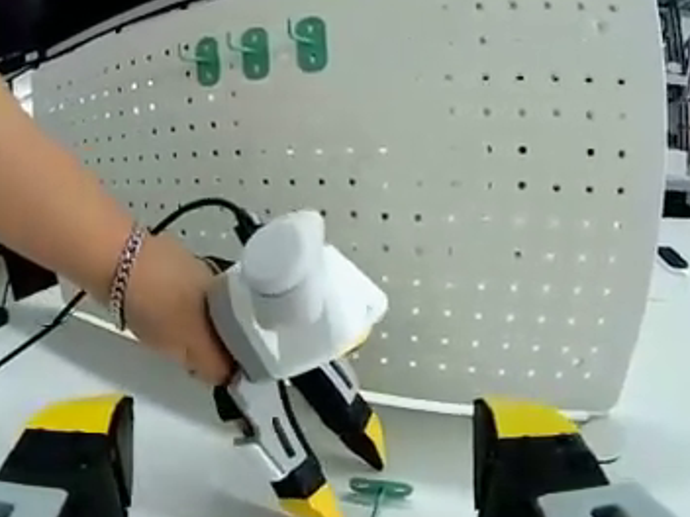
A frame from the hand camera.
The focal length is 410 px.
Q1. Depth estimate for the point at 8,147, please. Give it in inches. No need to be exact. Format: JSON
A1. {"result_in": 6}

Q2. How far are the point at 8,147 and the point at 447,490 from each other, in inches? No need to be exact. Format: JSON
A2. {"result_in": 14}

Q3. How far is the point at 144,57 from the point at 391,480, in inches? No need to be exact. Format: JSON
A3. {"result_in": 18}

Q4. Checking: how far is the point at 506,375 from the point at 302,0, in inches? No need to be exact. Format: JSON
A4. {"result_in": 14}

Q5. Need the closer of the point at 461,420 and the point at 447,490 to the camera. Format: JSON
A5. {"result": "point at 447,490"}

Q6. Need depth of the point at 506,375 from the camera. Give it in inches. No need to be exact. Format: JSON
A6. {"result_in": 13}

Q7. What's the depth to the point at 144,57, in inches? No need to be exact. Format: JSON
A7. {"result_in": 14}

